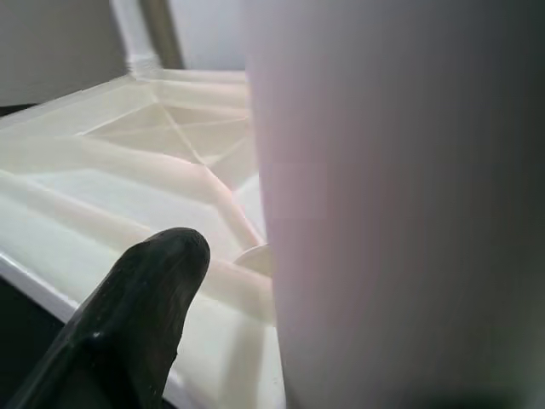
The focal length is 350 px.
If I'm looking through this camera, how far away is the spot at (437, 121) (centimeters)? approximately 4.3 cm
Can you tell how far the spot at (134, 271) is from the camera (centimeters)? approximately 6.6 cm
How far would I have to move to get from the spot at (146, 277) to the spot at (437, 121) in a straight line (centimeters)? approximately 5.6 cm
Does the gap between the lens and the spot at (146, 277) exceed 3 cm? yes
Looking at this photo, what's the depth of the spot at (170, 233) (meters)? approximately 0.090 m
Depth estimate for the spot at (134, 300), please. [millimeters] approximately 62 mm
